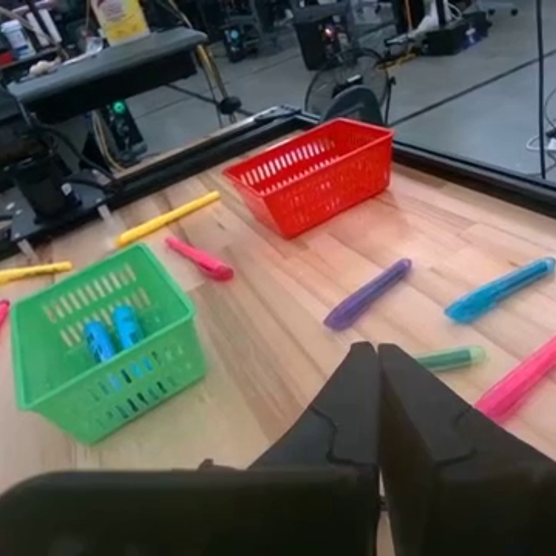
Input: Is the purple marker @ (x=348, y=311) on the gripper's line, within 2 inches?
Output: No.
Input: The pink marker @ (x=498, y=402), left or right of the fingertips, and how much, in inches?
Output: 3.1 inches right or so.
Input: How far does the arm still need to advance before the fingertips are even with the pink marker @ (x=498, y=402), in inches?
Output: 4.9 inches along the approach axis.
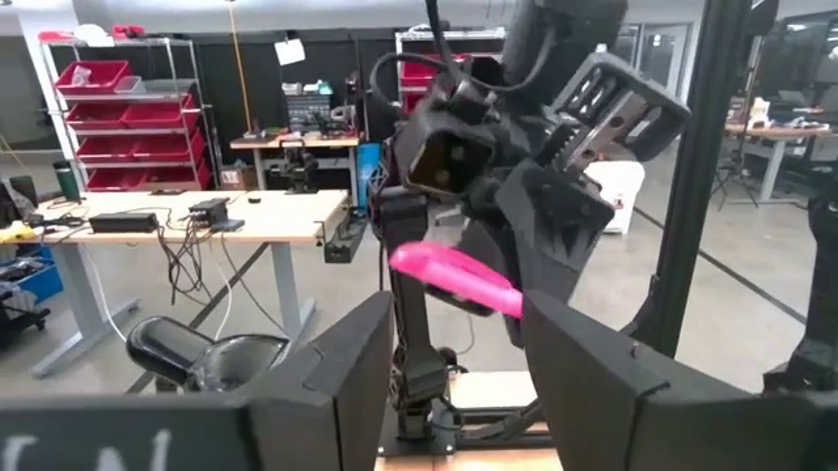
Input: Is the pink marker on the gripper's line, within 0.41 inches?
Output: No.
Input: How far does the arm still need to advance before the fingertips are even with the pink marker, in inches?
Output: 2.9 inches along the approach axis.
